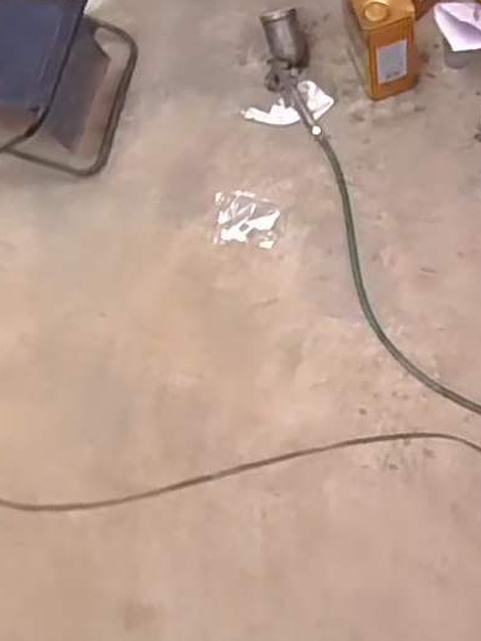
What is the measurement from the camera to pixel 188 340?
1.44m

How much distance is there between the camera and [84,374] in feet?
4.82

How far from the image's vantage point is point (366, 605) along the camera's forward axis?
124.9 cm

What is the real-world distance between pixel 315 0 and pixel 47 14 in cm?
56.0

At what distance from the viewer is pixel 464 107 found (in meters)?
1.44

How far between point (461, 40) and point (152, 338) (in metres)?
0.82

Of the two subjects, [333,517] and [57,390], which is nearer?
[333,517]

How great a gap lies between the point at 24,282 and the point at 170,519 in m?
0.54

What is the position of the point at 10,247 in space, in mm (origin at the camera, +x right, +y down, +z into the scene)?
(-446, -153, 1523)

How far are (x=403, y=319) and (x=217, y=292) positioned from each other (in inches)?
14.10

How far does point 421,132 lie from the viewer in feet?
4.74

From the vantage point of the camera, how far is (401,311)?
1368mm

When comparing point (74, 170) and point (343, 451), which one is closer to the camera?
point (343, 451)

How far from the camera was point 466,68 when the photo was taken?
4.784 feet

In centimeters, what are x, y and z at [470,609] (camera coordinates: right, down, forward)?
(37.2, 45.5, 122.6)

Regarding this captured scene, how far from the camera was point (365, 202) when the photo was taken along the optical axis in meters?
1.42

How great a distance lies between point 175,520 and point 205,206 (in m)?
0.60

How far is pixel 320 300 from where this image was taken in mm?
1413

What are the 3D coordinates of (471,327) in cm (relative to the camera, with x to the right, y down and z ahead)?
(42.8, 1.2, 133.9)

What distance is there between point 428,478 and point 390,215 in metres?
0.49
